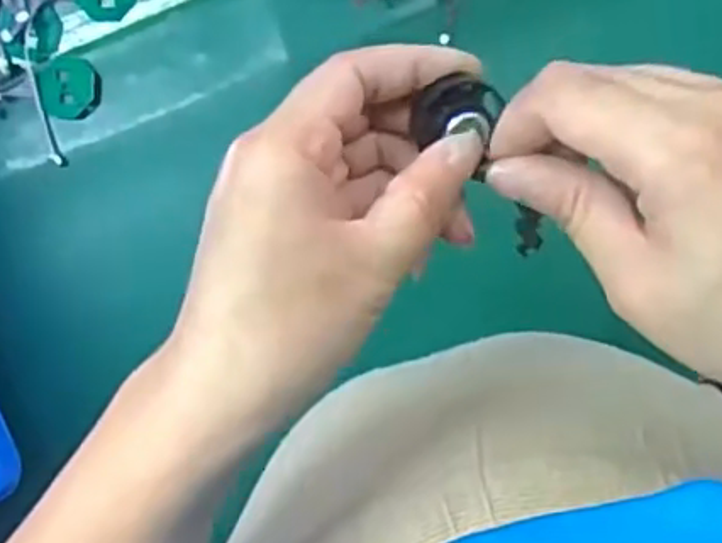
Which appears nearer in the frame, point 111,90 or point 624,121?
point 624,121

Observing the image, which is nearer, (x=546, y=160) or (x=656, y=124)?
(x=656, y=124)

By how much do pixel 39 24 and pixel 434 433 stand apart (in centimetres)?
35.5

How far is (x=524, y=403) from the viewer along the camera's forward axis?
14.06 inches

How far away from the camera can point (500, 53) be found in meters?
0.585

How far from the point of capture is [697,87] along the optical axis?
0.256m

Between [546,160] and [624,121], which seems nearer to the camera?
[624,121]

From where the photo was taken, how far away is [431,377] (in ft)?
1.279

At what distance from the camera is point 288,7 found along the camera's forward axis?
21.58 inches

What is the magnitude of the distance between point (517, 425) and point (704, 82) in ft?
0.456

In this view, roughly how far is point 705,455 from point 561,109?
143 mm

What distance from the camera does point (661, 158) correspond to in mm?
236

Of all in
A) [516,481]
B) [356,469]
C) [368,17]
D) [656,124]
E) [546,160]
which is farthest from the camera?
[368,17]

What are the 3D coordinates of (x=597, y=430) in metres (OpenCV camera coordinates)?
(0.083, 0.056, 0.338)

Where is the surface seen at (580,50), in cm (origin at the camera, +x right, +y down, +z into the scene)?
(13.5, -13.6, 58.5)

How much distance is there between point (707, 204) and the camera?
235mm

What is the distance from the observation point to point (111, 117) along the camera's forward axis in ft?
1.793

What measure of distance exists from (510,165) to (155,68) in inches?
12.64

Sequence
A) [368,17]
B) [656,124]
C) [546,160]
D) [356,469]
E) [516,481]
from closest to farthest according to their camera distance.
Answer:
1. [656,124]
2. [546,160]
3. [516,481]
4. [356,469]
5. [368,17]

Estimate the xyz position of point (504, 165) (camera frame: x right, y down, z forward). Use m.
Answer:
(0.043, -0.031, 0.284)

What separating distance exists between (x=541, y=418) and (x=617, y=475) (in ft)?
0.146

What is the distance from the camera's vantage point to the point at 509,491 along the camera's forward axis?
30.5 centimetres
